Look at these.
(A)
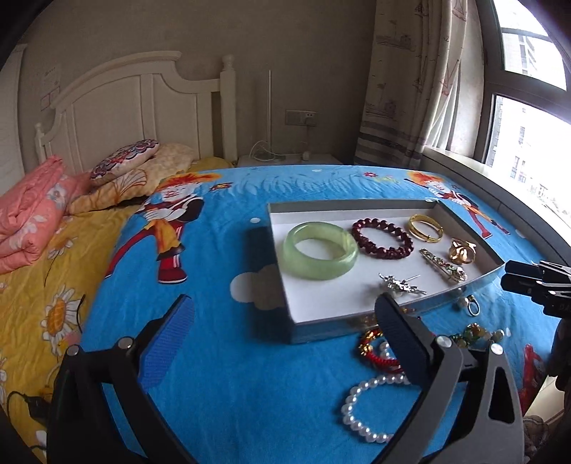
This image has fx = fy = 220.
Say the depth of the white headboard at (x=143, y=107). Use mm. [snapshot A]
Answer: 835 millimeters.
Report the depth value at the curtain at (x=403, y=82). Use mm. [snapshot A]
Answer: 669 millimeters.
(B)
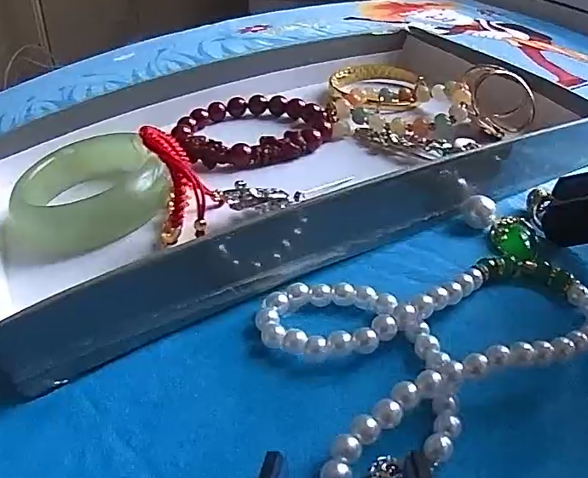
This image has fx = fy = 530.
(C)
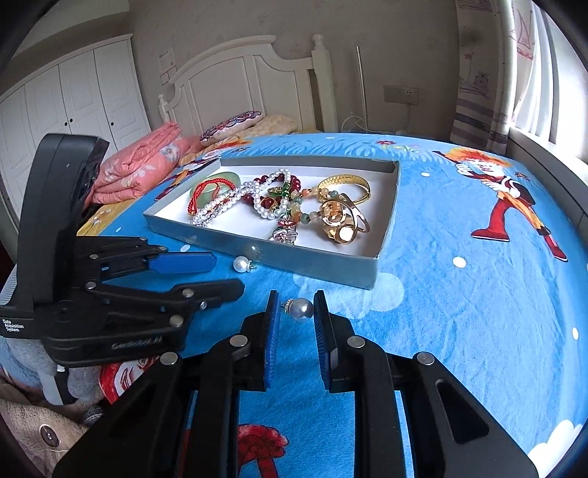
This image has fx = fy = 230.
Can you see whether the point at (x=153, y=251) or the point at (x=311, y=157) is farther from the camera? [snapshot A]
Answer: The point at (x=311, y=157).
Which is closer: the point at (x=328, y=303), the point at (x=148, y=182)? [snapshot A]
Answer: The point at (x=328, y=303).
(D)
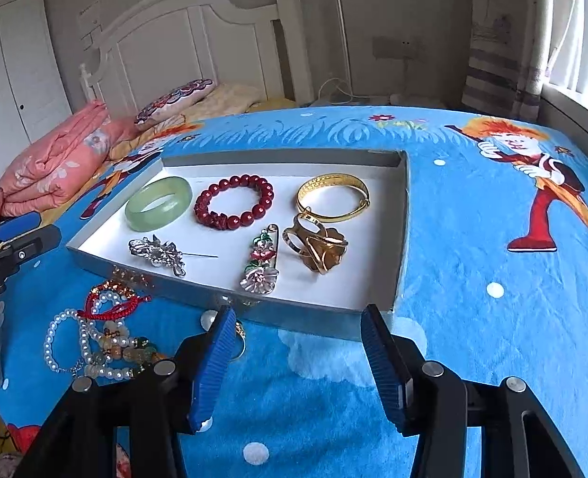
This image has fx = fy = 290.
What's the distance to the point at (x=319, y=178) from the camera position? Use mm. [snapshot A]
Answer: 428 millimeters.
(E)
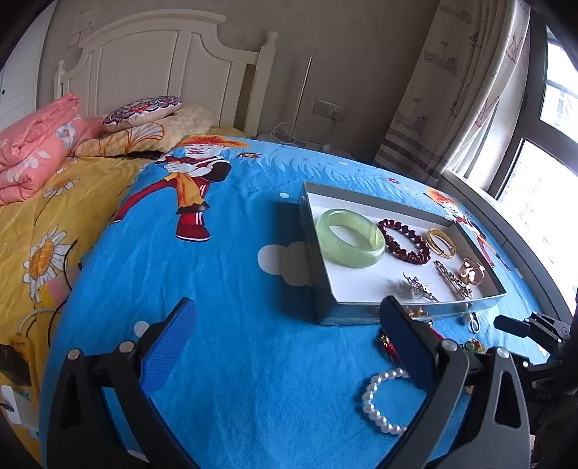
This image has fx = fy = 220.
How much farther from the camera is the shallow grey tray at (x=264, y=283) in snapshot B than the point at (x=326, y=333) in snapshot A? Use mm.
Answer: 26 millimeters.
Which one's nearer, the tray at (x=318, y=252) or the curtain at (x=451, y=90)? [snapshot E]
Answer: The tray.
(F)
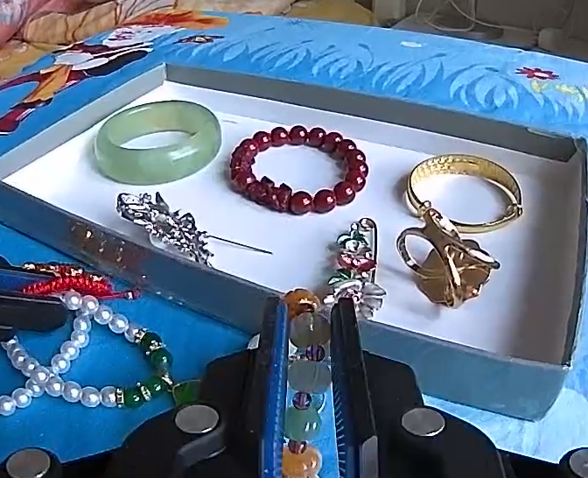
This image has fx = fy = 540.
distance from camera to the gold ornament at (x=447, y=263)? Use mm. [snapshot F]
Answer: 209 millimeters.
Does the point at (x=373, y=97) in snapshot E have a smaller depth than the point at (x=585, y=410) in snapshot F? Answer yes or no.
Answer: No.
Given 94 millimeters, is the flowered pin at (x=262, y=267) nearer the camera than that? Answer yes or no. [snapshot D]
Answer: No.
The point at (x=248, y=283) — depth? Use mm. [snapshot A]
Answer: 204 millimeters.
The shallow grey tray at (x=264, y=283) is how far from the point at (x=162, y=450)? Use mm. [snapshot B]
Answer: 65 millimeters.
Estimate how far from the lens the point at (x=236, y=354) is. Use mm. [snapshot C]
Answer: 73 millimeters.
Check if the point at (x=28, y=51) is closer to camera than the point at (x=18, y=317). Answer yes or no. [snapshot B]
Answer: No.
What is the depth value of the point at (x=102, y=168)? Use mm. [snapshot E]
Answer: 533 millimeters.
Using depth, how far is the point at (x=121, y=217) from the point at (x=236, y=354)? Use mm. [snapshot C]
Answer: 442 millimeters.
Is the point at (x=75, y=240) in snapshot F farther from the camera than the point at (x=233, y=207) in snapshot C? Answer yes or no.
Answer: No.
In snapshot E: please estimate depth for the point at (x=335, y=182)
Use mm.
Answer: 365 millimeters.
